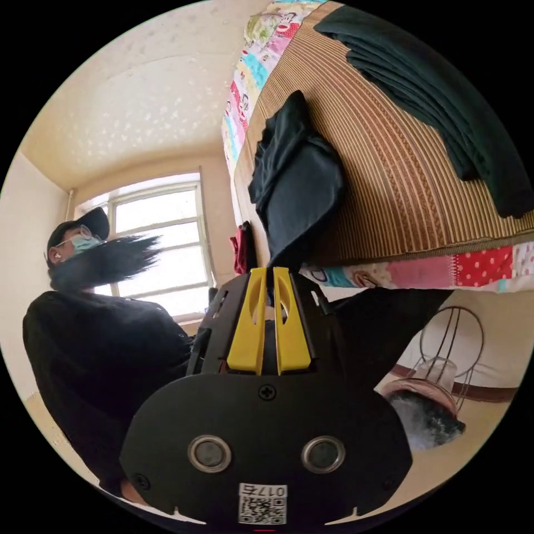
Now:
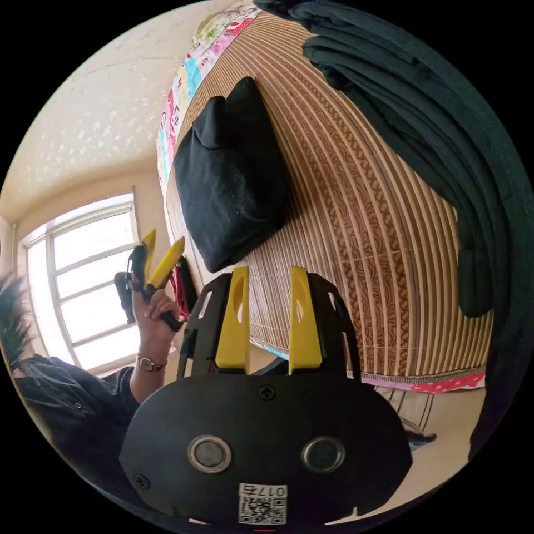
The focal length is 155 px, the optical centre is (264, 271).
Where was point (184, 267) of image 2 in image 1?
[248, 231]
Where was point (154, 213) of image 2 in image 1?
[219, 191]
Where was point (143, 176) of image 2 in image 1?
[208, 158]
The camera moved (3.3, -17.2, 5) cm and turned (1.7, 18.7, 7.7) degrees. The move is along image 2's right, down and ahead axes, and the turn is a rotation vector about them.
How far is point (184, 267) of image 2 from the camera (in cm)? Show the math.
Match in image 1: (248, 231)
Lens distortion: too large to triangulate
Depth: about 90.6 cm
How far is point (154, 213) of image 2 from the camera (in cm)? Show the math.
Match in image 1: (219, 191)
Lens distortion: too large to triangulate
Depth: about 147.2 cm
